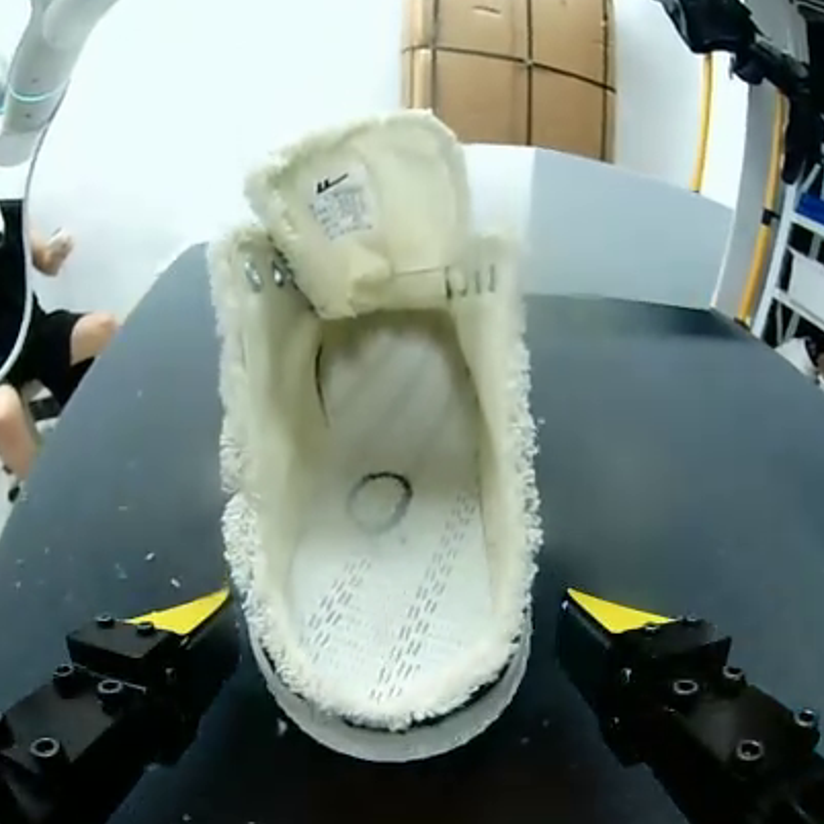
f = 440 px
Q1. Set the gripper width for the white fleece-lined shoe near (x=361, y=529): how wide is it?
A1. I'd say 3.1in.

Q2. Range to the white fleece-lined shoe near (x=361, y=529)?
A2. Somewhere near 5.7in.

